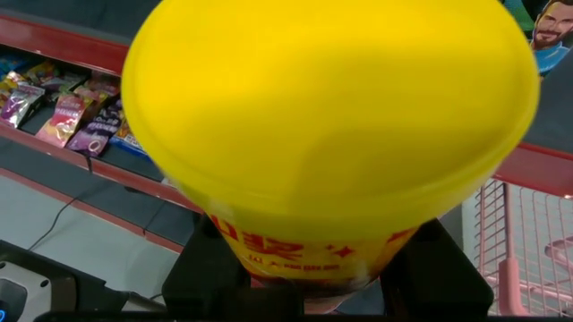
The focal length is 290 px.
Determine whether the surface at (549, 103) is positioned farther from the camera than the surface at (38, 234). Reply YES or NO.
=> NO
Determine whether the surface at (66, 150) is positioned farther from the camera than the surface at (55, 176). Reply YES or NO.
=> NO
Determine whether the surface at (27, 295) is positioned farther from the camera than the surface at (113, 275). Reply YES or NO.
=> NO
